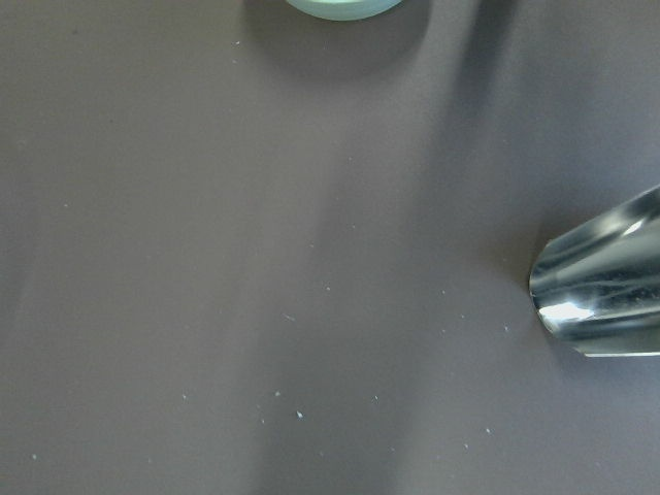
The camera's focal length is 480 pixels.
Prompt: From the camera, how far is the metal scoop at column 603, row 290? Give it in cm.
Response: It's roughly 27.7 cm from the lens.

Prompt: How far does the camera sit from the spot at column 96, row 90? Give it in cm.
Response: 36.0 cm.

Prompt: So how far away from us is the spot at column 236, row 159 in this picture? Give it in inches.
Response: Estimated at 13.3 in.

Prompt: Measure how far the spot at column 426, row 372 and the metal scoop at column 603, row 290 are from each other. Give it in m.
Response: About 0.115 m apart.

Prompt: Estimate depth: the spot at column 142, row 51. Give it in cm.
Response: Looks like 35.8 cm.

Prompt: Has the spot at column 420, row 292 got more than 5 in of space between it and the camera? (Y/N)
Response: Y

